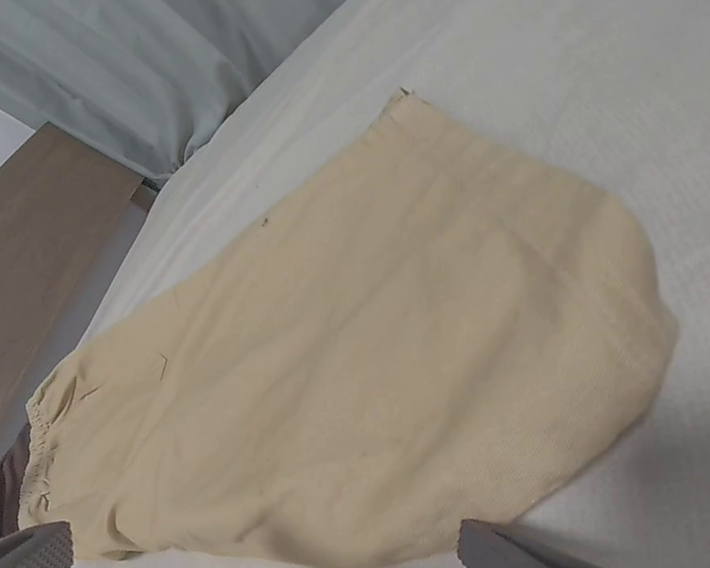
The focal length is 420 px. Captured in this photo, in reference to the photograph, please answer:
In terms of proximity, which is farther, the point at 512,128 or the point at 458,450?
the point at 512,128

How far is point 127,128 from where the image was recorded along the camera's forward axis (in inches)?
45.67

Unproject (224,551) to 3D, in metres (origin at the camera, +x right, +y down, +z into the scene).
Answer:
(-0.048, 0.108, 0.141)

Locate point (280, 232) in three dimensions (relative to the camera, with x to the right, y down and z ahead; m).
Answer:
(-0.049, -0.035, 0.274)

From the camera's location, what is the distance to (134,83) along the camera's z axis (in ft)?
3.463

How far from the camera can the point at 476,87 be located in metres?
0.238

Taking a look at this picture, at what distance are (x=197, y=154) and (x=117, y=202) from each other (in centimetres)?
30.6

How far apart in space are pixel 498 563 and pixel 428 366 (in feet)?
0.193

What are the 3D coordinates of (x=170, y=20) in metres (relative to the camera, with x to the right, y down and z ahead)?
(-0.442, -0.696, 0.912)

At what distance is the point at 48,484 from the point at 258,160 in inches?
17.51

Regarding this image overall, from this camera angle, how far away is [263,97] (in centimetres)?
86.3

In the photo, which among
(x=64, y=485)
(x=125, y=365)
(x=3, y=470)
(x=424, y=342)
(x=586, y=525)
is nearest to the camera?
(x=586, y=525)

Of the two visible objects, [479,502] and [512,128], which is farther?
[512,128]

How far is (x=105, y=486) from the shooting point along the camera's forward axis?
8.90 inches

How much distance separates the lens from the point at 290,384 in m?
0.166

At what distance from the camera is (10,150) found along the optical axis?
100.1cm

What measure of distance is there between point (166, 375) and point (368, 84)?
0.311 metres

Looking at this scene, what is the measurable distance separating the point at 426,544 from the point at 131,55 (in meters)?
1.310

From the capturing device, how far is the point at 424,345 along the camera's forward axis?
130 millimetres

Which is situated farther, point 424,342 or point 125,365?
point 125,365

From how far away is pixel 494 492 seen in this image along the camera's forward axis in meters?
0.098

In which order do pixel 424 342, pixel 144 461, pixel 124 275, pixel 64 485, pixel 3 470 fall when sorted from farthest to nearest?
1. pixel 124 275
2. pixel 3 470
3. pixel 64 485
4. pixel 144 461
5. pixel 424 342

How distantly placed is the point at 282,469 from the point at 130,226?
1303mm
